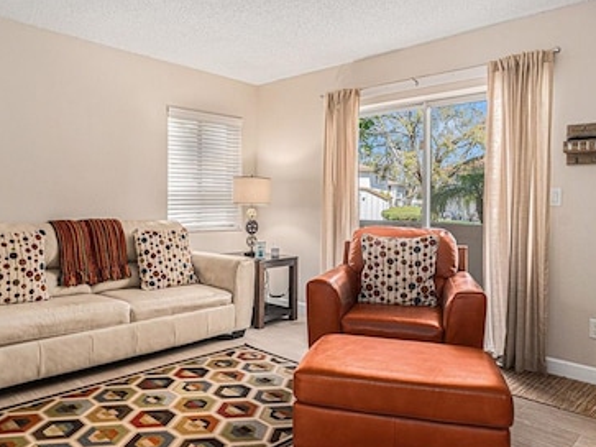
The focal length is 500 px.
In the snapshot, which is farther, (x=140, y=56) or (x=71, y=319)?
(x=140, y=56)

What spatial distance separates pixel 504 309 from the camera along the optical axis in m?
3.61

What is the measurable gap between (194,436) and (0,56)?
3.01 meters

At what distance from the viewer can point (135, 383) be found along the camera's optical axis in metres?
3.08

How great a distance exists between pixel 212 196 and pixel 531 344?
3216 mm

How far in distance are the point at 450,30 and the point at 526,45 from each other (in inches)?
22.4

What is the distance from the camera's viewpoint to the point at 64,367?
10.1ft

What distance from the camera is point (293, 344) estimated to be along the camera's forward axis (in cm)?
398

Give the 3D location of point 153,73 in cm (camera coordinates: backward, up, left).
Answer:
(-455, 137, 132)

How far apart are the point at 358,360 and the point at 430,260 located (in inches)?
50.8

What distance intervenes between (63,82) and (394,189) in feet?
9.55

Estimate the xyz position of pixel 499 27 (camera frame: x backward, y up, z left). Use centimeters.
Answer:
(-365, 144, -148)

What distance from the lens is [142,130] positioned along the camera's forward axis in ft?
14.7

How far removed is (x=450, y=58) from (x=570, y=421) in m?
2.68

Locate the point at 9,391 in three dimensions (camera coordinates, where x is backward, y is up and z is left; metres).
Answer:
(-2.96, -0.98, 1.69)

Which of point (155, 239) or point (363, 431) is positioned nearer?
point (363, 431)

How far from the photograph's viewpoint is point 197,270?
13.9 ft

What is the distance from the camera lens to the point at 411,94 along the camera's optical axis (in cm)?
425

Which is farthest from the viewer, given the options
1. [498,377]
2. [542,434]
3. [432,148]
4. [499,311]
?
[432,148]

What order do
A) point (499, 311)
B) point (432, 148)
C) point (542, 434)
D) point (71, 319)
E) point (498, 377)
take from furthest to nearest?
1. point (432, 148)
2. point (499, 311)
3. point (71, 319)
4. point (542, 434)
5. point (498, 377)

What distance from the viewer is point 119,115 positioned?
4.33 metres

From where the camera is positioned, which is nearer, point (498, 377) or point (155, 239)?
point (498, 377)

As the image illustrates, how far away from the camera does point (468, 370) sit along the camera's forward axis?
209cm
